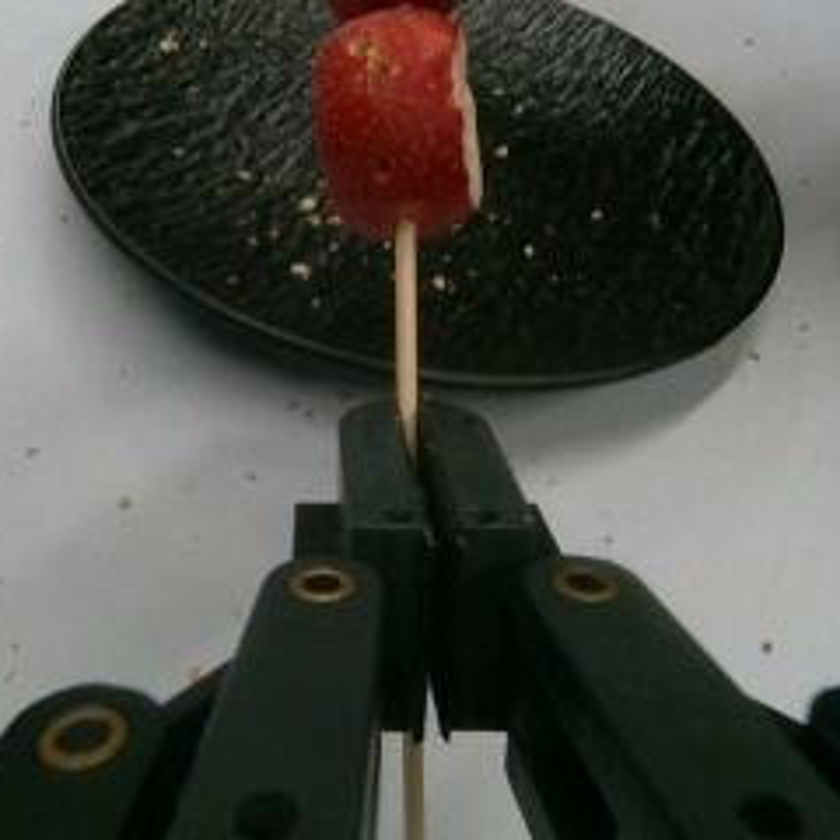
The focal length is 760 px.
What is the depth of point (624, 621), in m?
0.066
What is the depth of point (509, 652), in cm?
7.6
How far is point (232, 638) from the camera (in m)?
0.142
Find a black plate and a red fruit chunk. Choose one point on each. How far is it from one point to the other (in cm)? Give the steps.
Black plate: at (610, 264), depth ≈ 20.4 cm
Red fruit chunk: at (393, 103), depth ≈ 9.5 cm
Gap across the image ≈ 6.8 cm
Depth gap = 20.4 − 9.5 = 10.9 cm
Straight-line distance = √(gap across the image² + depth gap²) = √(6.8² + 10.9²) = 12.8 cm
